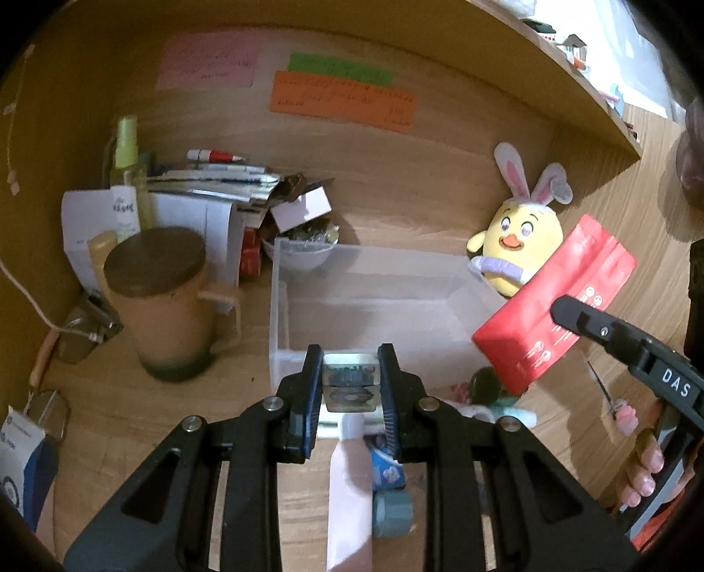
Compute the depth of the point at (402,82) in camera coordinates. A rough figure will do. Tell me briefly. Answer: From the viewpoint of this photo, the point at (402,82) is 31 cm away.
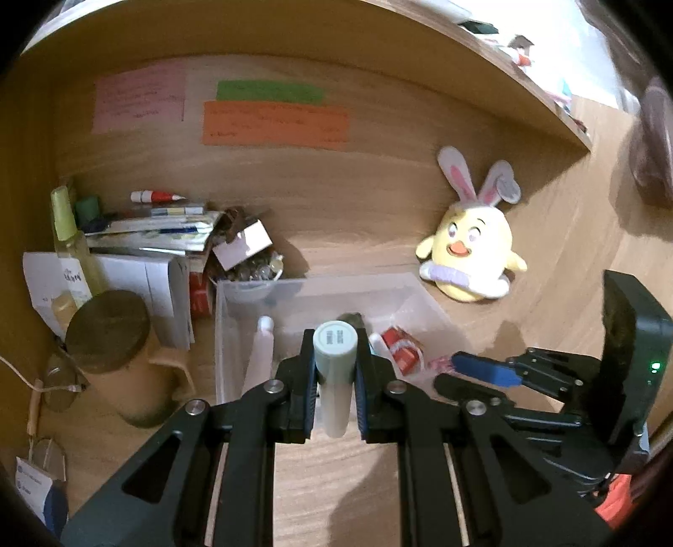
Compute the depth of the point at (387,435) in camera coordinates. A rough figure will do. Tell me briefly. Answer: From the viewpoint of this photo, the point at (387,435) is 7 cm away.
